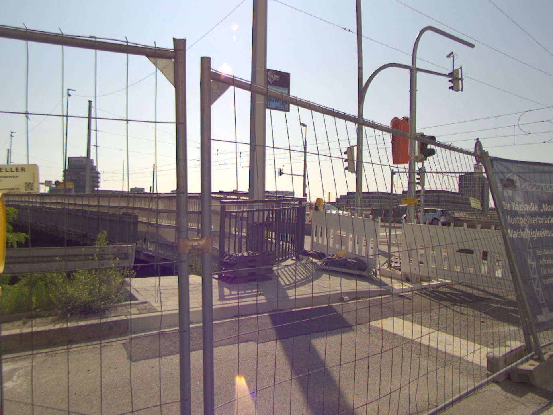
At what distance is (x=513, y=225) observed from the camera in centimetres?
432

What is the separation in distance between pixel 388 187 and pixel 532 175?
3.34 m

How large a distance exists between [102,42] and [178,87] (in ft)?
1.01

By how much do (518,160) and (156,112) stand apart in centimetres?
444

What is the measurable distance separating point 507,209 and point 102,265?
4825 millimetres

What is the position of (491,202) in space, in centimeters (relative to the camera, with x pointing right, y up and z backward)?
(202, 5, -393)

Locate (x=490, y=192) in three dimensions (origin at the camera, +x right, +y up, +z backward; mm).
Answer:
(2074, 145, -4052)

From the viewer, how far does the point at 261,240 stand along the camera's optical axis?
9261 mm

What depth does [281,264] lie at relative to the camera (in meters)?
7.86

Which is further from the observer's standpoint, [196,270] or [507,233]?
[196,270]

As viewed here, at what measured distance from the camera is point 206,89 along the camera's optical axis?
4.56 feet

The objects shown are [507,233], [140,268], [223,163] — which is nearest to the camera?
[223,163]

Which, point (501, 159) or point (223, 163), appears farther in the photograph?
point (501, 159)

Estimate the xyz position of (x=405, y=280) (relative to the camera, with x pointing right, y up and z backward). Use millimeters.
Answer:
(2343, -1279, -7486)

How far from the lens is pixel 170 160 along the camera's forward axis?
133cm

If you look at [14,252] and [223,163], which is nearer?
[223,163]

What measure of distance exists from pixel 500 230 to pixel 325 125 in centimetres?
274

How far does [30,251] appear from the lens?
4772 mm

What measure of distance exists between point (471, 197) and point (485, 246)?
147 inches

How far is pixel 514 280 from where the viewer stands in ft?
12.7

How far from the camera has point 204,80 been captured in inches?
55.1

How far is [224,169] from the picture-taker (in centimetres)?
139

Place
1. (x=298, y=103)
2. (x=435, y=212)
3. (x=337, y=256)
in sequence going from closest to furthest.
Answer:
1. (x=298, y=103)
2. (x=337, y=256)
3. (x=435, y=212)
